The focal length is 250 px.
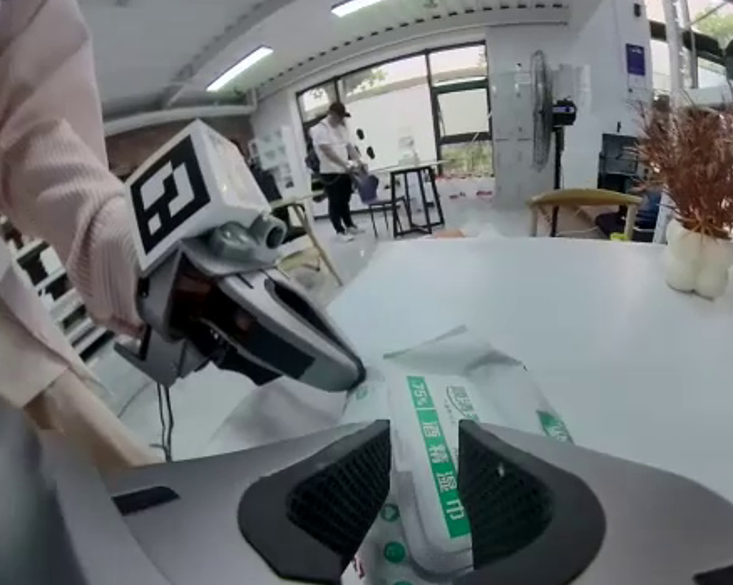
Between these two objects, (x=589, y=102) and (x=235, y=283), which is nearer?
(x=235, y=283)

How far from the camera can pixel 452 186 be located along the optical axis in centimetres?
337.6

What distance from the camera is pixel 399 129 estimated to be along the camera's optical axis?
12.412 feet

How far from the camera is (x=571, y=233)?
1578mm

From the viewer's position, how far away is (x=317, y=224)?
4478 mm

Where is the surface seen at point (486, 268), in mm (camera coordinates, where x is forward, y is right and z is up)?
(305, 155, 33)

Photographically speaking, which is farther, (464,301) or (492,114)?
(492,114)

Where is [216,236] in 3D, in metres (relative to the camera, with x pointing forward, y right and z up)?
(0.139, -0.086, 0.032)

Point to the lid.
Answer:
(437, 460)

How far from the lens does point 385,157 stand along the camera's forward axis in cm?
413.5

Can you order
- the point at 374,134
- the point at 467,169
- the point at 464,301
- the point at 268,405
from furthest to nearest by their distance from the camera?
the point at 374,134 > the point at 467,169 > the point at 464,301 > the point at 268,405

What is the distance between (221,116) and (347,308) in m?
5.66

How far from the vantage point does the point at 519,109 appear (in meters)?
2.40

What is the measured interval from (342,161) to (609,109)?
352.2cm

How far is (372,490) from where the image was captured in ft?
0.31

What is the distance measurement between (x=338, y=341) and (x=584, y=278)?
0.926ft

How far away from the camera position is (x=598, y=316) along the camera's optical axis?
17.4 cm

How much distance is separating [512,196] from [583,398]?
3.61 metres
